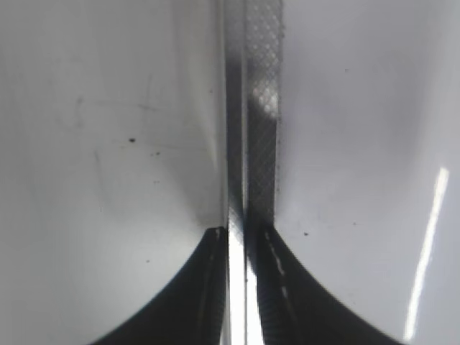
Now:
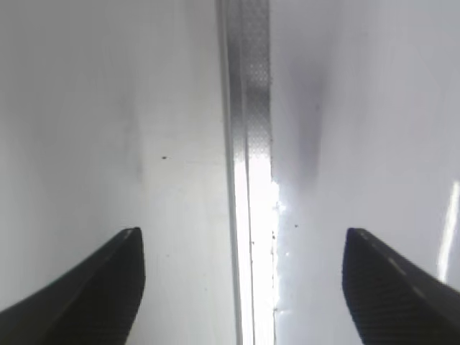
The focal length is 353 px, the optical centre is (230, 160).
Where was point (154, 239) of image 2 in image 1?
[121, 249]
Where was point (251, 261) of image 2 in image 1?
[248, 277]
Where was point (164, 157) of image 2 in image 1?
[131, 141]
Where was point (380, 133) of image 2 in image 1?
[426, 111]
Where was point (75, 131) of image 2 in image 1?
[3, 103]
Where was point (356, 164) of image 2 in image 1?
[391, 153]
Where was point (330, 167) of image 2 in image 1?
[356, 157]
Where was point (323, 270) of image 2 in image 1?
[338, 288]
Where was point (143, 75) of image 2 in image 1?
[97, 20]
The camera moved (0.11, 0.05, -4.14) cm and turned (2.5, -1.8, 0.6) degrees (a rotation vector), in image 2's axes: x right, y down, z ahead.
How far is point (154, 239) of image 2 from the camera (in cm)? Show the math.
In image 1: (121, 249)
Lens distortion: small
Without the rotation = (121, 249) rotated by (-2.5, 1.8, -0.6) degrees = (133, 266)
Parallax in y = 266 - 239 = 27 px
Pixels from centre = 266 - 160 = 106 px
Depth = (focal length * move down - pixels from centre * move ahead) / parallax = (353 * 0.05 - 106 * (-4.14)) / 27 = (17.65 - (-438.84)) / 27 = 456.49 / 27 = 16.9 cm
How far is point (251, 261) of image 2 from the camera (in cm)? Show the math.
In image 1: (248, 277)
Lens distortion: small
Without the rotation = (248, 277) rotated by (-2.5, 1.8, -0.6) degrees = (261, 294)
Parallax in y = 294 - 261 = 33 px
Pixels from centre = 294 - 160 = 134 px
Depth = (focal length * move down - pixels from centre * move ahead) / parallax = (353 * 0.05 - 134 * (-4.14)) / 33 = (17.65 - (-554.76)) / 33 = 572.41 / 33 = 17.3 cm
